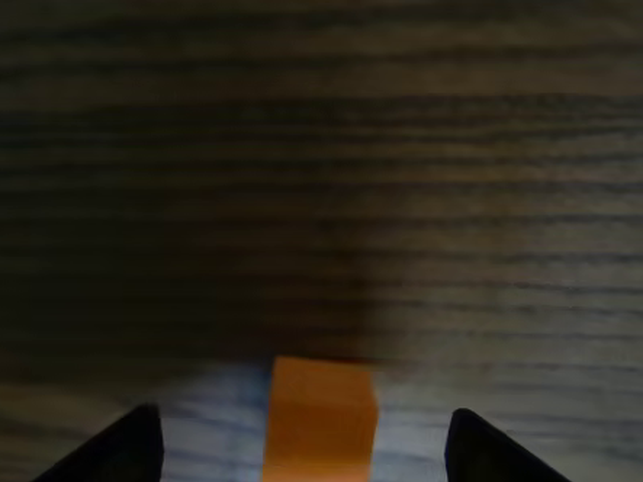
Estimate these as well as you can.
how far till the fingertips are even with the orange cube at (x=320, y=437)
0.9 centimeters
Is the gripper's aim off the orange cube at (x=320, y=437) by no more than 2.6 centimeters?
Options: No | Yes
Yes
